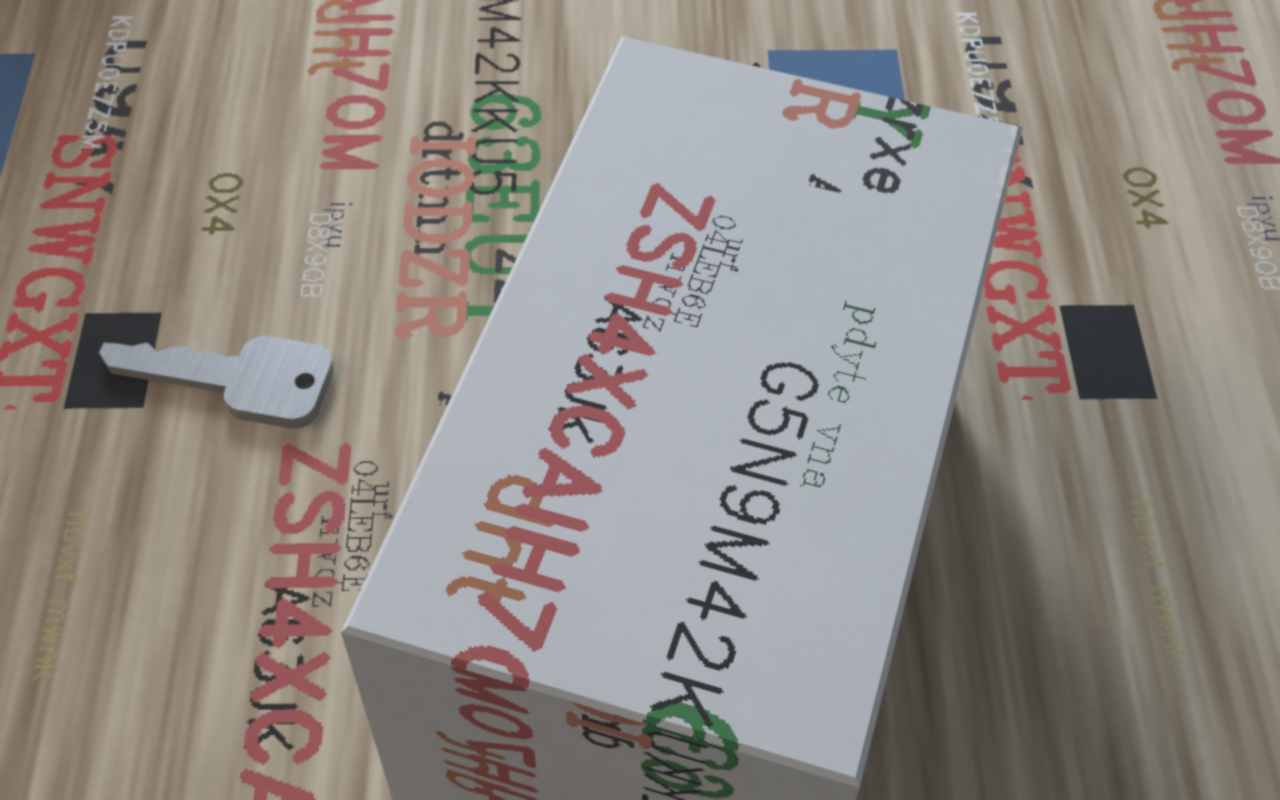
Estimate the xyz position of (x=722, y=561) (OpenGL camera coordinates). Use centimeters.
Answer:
(1.1, -2.1, -20.9)

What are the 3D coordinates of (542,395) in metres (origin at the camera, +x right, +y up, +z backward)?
(-0.014, 0.001, -0.224)

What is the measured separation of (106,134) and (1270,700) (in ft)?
0.865

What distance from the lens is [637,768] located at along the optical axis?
20.9 centimetres

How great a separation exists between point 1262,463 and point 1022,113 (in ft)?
0.325

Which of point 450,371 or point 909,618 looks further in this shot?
point 450,371

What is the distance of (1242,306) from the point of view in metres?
0.329

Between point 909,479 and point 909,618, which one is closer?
point 909,479

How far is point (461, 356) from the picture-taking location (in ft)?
1.046

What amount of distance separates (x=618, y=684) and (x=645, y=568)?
17 millimetres

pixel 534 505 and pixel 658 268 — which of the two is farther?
pixel 658 268

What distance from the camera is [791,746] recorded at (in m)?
0.195

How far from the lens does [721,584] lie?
207 millimetres

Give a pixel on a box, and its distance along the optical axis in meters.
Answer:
(688, 450), 0.219 meters

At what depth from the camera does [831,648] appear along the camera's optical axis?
202 mm

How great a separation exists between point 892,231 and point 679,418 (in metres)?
0.048

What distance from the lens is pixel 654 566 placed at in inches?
8.22

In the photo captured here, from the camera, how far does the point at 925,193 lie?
24.7 cm
